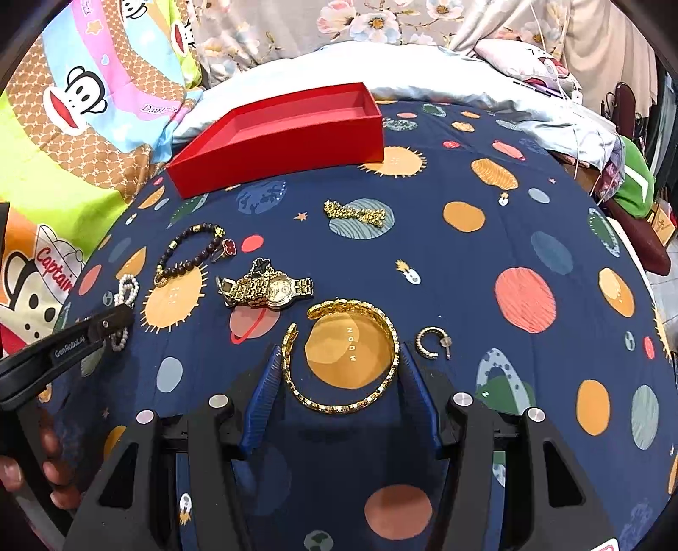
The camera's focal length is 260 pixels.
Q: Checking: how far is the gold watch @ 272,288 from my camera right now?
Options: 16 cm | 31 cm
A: 16 cm
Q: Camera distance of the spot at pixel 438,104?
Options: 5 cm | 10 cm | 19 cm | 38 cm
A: 38 cm
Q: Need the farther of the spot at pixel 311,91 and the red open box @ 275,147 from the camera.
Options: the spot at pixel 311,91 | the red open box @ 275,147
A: the spot at pixel 311,91
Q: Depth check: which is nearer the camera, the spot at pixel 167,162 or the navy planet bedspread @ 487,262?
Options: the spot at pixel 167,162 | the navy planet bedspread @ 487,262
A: the navy planet bedspread @ 487,262
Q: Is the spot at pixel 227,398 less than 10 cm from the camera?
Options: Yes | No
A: Yes
